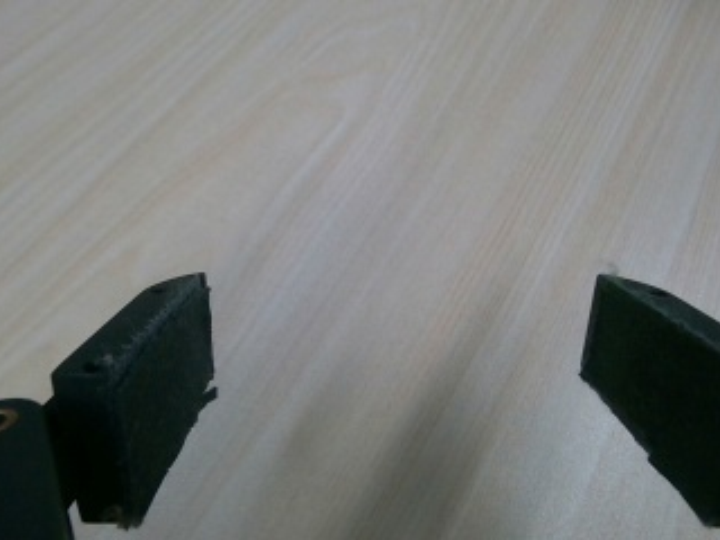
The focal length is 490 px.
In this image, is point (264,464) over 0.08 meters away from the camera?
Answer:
yes
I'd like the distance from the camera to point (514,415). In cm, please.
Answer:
13.7 centimeters
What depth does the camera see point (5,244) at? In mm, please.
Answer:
163 millimeters
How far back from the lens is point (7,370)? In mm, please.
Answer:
144 millimeters
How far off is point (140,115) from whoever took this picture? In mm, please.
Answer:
187 millimeters
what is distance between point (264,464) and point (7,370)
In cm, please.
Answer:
8.4 centimeters
